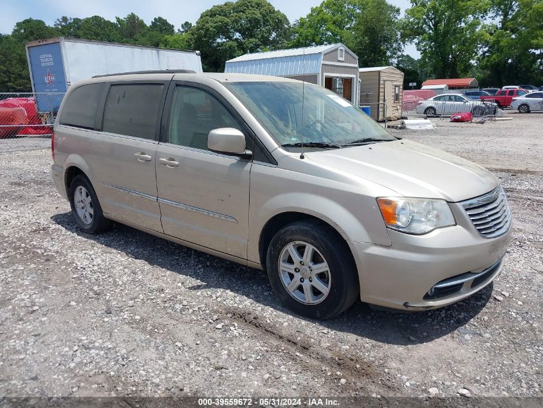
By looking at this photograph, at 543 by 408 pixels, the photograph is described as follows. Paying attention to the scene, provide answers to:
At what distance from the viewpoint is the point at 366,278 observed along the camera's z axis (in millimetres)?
3164

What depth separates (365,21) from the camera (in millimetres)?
54023

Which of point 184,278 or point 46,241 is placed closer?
point 184,278

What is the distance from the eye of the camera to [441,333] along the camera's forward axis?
3.35m

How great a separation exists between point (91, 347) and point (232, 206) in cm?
151

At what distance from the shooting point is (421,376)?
2.86m

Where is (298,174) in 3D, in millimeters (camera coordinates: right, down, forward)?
(204, -221, 3422)

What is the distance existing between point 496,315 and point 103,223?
4341mm

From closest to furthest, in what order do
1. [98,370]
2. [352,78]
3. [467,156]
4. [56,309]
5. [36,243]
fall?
[98,370] → [56,309] → [36,243] → [467,156] → [352,78]

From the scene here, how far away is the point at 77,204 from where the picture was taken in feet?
18.7

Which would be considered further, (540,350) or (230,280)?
(230,280)

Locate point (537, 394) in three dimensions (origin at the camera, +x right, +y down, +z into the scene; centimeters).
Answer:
(159, 114, 268)

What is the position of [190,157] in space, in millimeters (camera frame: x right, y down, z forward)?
(-744, -424, 4094)

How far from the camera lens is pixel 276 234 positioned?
11.6 ft

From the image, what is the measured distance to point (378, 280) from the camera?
3.12 meters

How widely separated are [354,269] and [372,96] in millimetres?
25335

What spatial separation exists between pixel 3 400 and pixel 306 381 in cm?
183

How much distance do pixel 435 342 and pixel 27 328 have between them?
10.2 feet

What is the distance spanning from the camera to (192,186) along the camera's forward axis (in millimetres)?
4079

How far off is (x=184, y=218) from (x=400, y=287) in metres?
2.11

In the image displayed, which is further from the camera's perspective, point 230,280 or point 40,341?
point 230,280

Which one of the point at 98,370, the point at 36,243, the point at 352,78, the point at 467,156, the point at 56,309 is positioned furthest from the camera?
the point at 352,78

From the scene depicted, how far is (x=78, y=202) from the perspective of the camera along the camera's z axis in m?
5.69
